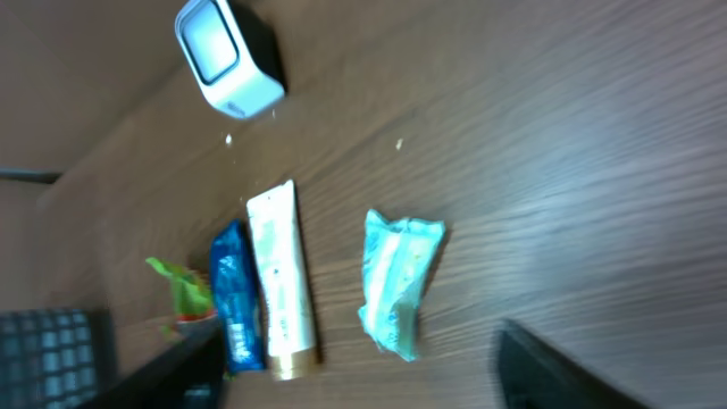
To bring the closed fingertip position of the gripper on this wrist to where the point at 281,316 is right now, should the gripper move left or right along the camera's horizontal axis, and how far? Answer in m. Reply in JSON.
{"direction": "left", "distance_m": 0.082}

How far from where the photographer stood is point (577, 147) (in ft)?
0.929

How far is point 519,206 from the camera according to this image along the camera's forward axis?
304 millimetres

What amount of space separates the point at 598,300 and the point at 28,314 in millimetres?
766

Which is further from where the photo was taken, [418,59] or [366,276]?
[418,59]

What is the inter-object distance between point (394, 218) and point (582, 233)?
6.34 inches

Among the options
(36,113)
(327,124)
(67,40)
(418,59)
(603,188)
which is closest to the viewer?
(603,188)

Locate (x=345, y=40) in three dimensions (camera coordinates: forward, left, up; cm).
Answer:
(41.2, 1.6, 18.2)

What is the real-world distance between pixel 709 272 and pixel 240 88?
1.478ft

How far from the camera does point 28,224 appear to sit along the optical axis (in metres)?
0.943

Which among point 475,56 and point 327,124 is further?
point 327,124

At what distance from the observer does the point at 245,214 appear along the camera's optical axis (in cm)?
48.7

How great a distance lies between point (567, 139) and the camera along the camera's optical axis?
0.943ft

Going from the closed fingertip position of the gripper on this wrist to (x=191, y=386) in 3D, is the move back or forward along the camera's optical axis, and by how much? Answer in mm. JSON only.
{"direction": "back", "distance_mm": 20}

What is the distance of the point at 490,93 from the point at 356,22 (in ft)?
0.586

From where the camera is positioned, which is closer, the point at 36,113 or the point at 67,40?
the point at 67,40

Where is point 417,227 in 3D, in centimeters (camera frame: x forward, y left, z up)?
(32.8, -5.1, -2.2)

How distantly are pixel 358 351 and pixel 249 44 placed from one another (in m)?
0.356

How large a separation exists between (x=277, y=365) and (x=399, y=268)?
0.173 metres

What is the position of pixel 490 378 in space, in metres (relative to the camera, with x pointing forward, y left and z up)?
(0.310, -0.110, -0.149)

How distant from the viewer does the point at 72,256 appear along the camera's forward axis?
786mm

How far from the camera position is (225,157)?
0.518 metres

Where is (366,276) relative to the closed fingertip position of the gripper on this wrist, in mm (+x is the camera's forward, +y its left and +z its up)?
(239, -6, -32)

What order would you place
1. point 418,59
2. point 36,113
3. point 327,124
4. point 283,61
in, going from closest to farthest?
point 418,59, point 327,124, point 283,61, point 36,113

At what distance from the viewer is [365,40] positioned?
398mm

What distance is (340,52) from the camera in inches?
16.39

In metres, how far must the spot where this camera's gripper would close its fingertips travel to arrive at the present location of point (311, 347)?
0.320
